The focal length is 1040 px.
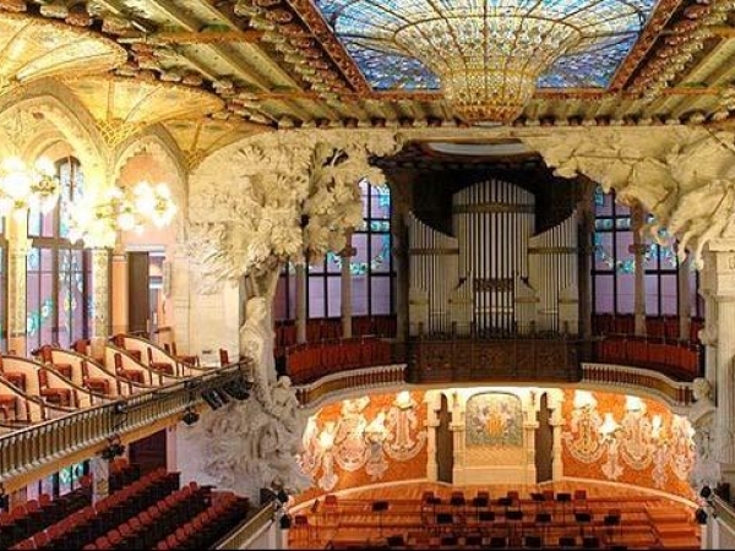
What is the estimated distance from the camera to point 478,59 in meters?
12.9

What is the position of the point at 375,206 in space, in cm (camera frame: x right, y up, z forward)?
(21, 185, 2779)

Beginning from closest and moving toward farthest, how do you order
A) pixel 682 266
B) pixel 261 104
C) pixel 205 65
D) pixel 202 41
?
pixel 202 41 < pixel 205 65 < pixel 261 104 < pixel 682 266

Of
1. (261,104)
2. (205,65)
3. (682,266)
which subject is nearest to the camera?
(205,65)

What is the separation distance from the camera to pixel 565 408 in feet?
90.4

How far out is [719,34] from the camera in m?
13.7

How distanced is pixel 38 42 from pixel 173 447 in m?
11.2

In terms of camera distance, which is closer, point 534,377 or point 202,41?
point 202,41

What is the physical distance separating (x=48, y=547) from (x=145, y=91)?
26.0 feet

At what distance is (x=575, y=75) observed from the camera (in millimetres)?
17370

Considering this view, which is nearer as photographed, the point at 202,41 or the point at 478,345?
the point at 202,41

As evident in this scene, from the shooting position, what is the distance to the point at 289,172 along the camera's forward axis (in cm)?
2187

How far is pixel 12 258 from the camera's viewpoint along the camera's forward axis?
19524 millimetres

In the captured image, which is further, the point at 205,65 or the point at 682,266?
the point at 682,266

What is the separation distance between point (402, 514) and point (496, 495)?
22.3 feet

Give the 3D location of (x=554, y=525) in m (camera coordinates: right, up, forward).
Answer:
(3.44, -4.62, 19.06)

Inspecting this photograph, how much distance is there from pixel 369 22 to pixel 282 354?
38.7ft

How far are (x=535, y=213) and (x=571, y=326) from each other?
3.16m

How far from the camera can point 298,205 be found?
72.6 ft

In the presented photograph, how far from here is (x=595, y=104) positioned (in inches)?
799

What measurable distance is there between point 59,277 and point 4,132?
12.7 ft

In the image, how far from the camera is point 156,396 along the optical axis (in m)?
17.4

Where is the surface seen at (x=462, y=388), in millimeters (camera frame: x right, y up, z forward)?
(2470, -2948, 26984)
